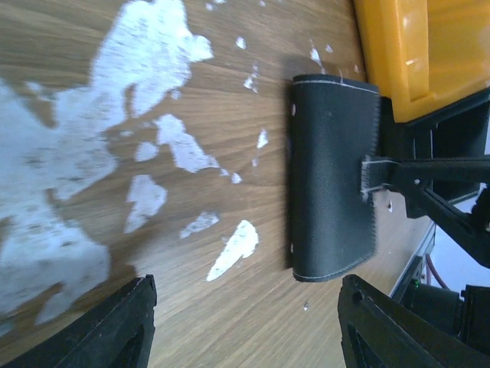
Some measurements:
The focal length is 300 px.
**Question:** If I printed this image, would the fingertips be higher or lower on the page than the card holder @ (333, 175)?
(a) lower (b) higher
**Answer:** a

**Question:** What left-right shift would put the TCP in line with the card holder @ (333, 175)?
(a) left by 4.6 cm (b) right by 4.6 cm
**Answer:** b

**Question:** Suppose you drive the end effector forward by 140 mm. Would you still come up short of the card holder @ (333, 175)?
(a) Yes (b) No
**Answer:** b

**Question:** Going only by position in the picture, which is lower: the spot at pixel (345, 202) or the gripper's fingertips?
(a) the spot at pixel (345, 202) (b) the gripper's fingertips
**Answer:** b

